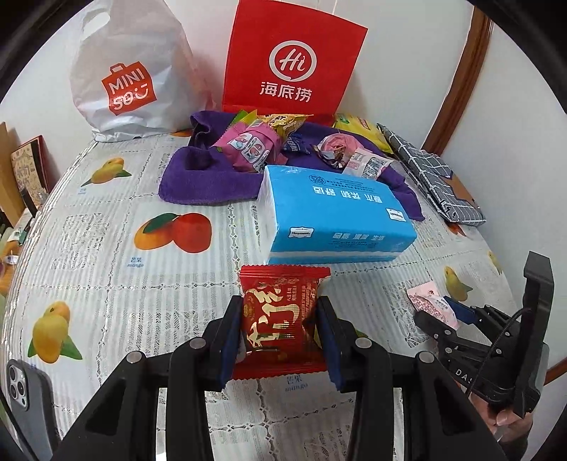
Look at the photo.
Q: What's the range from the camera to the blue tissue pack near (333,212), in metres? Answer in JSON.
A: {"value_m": 0.177}
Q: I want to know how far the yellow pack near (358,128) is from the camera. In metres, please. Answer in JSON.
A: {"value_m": 0.423}
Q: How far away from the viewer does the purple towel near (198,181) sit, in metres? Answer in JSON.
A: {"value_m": 0.208}
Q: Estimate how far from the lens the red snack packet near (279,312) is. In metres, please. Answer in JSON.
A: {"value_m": 0.103}
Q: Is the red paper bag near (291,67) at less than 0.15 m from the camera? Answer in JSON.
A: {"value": false}
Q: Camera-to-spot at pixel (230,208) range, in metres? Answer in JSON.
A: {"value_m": 0.235}
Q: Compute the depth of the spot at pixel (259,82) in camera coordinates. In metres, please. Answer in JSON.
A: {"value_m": 0.305}
